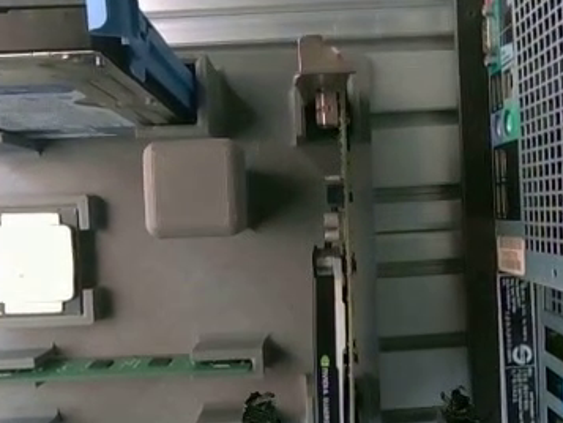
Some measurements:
### Could you estimate how far the surface at column 423, row 112 is from the camera? Use centimeters. No need to be exact. Leave out the unit.
33

### From the gpu seen at column 331, row 324, how far is the surface at column 368, row 104? Use centimeters. No need to be exact. Leave out the unit.
13

### i need the depth for the gpu seen at column 331, row 324
Use centimeters. No need to be exact. Leave out the unit.
25

### Please estimate how far the surface at column 115, row 171 lies from the surface at column 14, row 97. Use centimeters. No need to be exact. Leave out the unit.
10

### I need the actual distance from the surface at column 425, row 0 to the surface at column 147, row 157, not the on-screen one. Use centimeters. No need to be exact. Leave out the unit.
20

### From this vantage point, how far off is the surface at column 147, row 157? Use centimeters. No need to be exact. Leave out the unit.
19

